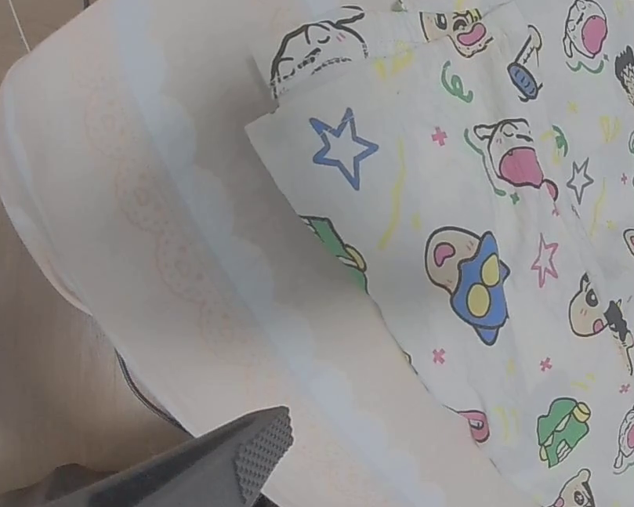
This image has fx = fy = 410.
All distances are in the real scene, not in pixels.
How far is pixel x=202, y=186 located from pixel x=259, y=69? 50 millimetres.
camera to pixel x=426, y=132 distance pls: 167 millimetres.
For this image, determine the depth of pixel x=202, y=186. 157 millimetres.
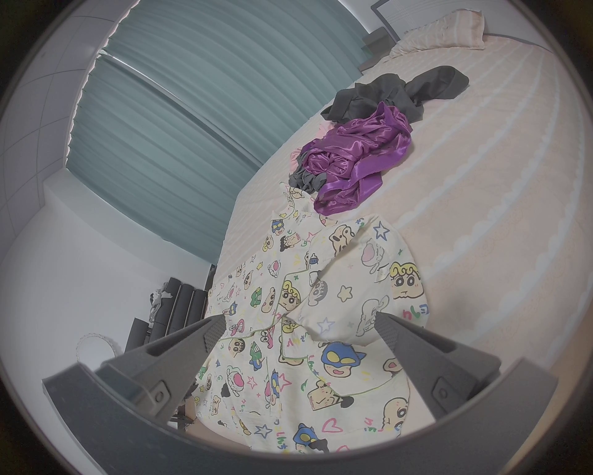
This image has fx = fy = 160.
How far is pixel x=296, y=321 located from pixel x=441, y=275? 200 millimetres.
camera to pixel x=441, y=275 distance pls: 127 millimetres.
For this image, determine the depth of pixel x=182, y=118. 1057 millimetres.
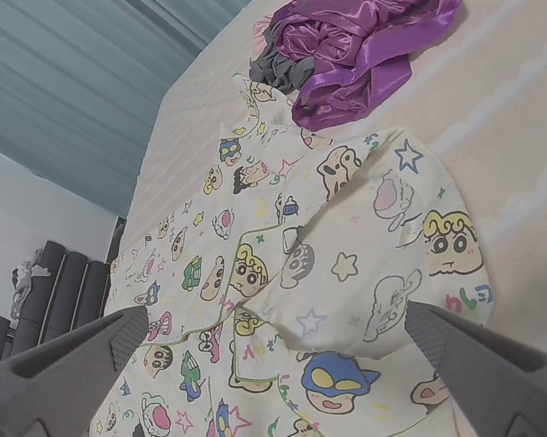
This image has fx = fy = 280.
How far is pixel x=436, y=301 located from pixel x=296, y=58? 322 millimetres.
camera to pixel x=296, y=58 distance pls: 324 millimetres.
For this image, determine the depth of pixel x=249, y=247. 262 millimetres.
